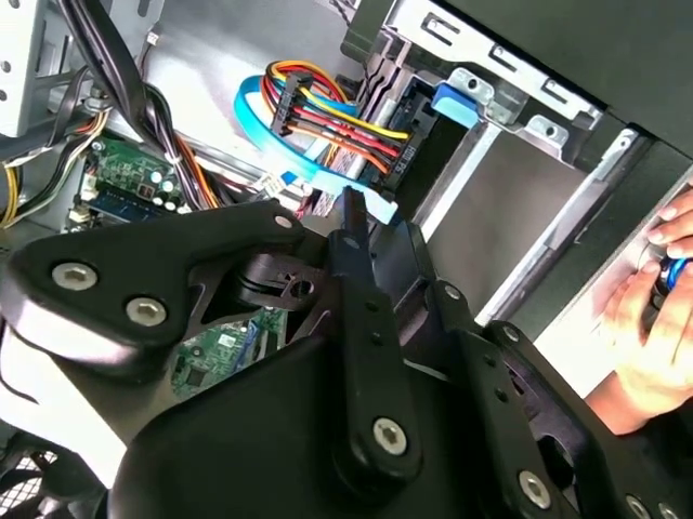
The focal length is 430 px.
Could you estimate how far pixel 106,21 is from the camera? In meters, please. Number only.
0.165
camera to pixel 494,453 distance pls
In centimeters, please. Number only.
7.1
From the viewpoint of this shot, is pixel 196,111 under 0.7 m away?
Yes.
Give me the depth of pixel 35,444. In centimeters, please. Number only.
32.1
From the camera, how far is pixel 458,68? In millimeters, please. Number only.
146
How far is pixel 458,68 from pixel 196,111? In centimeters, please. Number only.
21.4
